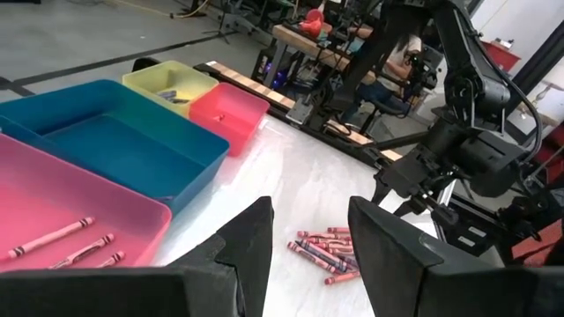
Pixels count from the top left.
The up/down offset of the red crayon at (77, 256) from the tool axis, in the gripper frame, is 14.5 cm down.
Along the tool axis, the red crayon at (77, 256) sits beyond the tool tip by 15.4 cm.
Relative to the jaws, the side-to-side position of the red crayon at (77, 256) is 23.4 cm left.
